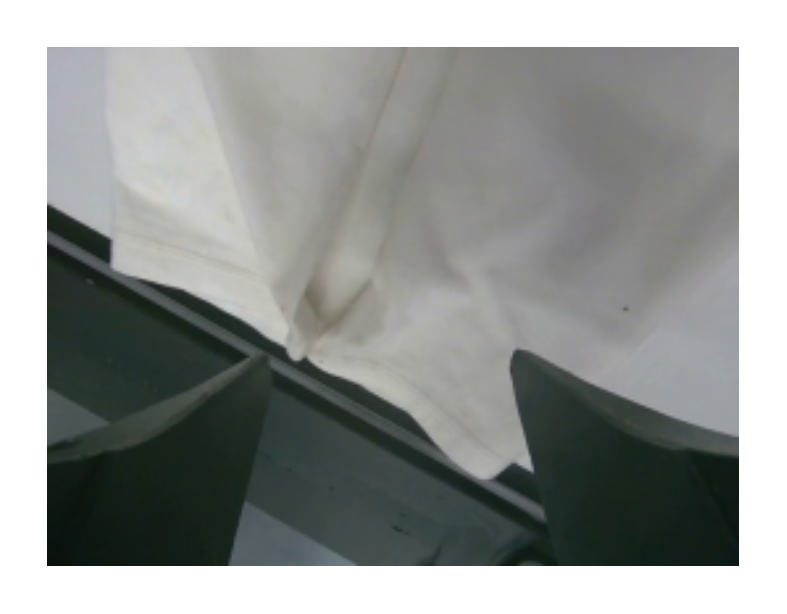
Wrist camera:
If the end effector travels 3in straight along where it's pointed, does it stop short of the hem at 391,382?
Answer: no
